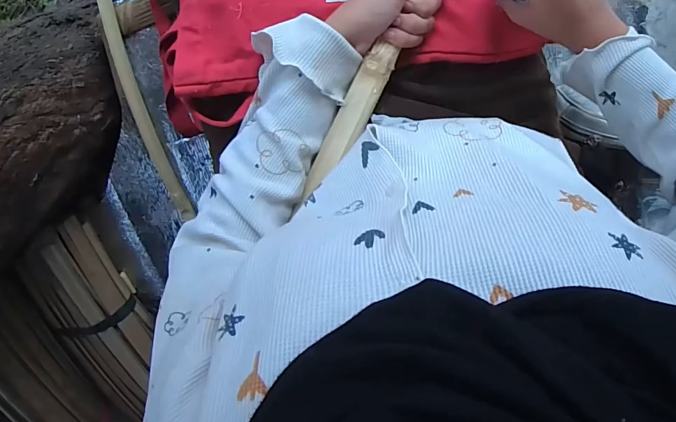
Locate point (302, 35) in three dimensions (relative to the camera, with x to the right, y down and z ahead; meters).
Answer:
(-0.034, -0.142, 0.333)

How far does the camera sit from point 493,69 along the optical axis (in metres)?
0.364

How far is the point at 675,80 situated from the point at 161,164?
2.021 feet

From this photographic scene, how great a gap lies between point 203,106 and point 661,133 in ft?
1.432

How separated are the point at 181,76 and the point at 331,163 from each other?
0.542ft

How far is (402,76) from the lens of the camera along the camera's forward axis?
1.236 feet

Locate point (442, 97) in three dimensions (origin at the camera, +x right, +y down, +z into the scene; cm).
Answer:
(9.3, -10.3, 36.9)

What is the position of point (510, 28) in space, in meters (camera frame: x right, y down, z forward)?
(0.155, -0.168, 0.344)

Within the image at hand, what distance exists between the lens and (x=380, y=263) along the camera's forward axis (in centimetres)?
23.4

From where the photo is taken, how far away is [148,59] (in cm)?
50.6

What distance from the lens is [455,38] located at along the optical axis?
1.133ft

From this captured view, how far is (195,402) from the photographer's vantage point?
207 millimetres

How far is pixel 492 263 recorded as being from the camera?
0.729ft

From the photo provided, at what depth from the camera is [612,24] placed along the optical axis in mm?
276

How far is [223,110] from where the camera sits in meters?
0.419
